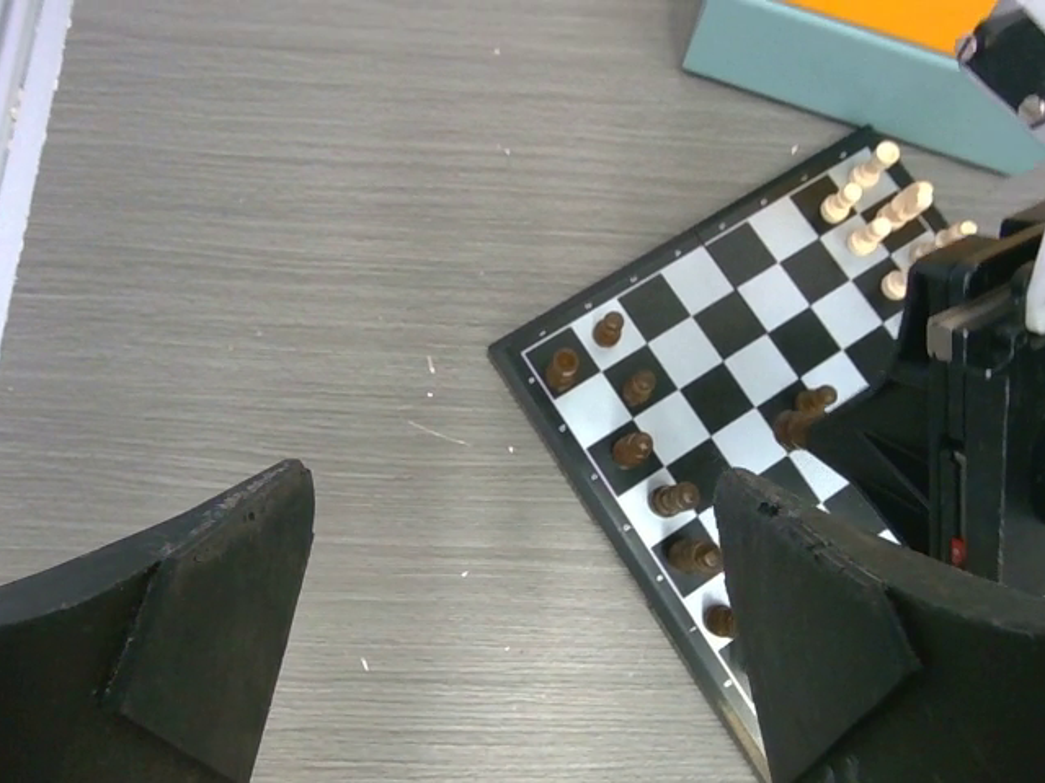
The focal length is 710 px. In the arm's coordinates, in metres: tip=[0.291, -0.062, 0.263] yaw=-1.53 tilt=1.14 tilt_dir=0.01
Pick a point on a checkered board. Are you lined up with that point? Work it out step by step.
Checkered board: at (761, 318)
Spot straight below the gripper: (484, 547)
Gap right in the picture ≈ 0.157 m
Gap up in the picture ≈ 0.130 m
Picture right, in the arm's axes = (cos(yaw), sin(yaw)) = (cos(-1.53), sin(-1.53)) = (0.041, -0.999)
Picture up, in the arm's axes = (-sin(yaw), cos(yaw)) = (0.999, 0.041)
Move = gap right × picture right + gap up × picture up = 0.157 × (0.041, -0.999) + 0.130 × (0.999, 0.041) = (0.136, -0.152) m
New position = tip + move = (0.291, -0.062) + (0.136, -0.152) = (0.427, -0.214) m
Length of the move = √(0.136² + (-0.152)²) = 0.204 m
Lined up (within 0.02 m)? 0.204 ≥ 0.02, so no
